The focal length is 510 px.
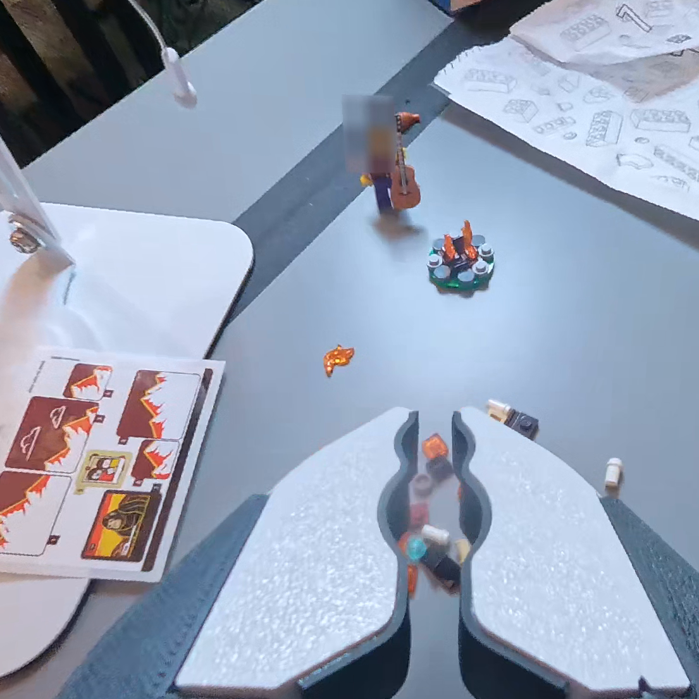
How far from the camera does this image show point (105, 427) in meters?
0.23

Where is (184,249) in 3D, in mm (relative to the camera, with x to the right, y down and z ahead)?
(-80, -46, 296)

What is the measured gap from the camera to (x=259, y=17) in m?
0.44

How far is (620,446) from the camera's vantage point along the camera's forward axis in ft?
0.59

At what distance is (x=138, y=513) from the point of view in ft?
0.68

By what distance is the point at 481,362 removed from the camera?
219 millimetres

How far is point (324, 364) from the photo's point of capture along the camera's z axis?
0.23 metres

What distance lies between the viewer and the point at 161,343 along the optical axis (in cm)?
26.0

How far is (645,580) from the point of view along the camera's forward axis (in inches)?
2.61

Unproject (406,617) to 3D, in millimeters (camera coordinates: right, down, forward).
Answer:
(8, 39, 67)

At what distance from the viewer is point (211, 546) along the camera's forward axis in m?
0.08
